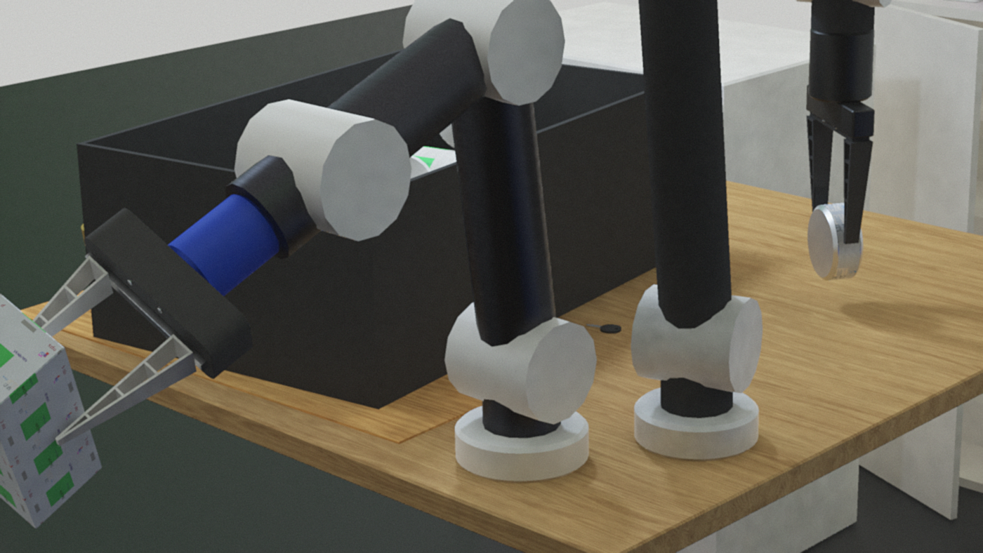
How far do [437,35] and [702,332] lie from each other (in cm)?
38.5

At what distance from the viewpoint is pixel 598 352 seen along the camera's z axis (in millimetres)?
2143

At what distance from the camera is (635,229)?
235.6cm

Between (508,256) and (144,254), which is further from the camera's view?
(508,256)

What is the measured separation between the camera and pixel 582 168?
88.05 inches

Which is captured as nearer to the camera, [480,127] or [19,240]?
[480,127]

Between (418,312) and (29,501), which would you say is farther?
(418,312)

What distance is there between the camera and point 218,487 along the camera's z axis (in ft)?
12.364

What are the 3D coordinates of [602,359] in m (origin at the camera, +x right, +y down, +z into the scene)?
(0.117, 0.088, 2.122)

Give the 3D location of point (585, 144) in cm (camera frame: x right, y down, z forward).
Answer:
(10.5, -14.7, 223.4)

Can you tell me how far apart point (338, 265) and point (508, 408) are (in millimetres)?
258

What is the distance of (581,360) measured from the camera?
1.829m

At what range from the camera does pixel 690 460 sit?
6.108 feet

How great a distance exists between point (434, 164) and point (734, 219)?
421 millimetres

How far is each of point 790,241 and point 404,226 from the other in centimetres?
70.2

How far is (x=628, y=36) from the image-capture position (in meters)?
3.373

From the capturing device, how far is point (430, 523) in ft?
11.805

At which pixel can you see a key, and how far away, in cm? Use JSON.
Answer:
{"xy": [607, 328], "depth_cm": 220.6}
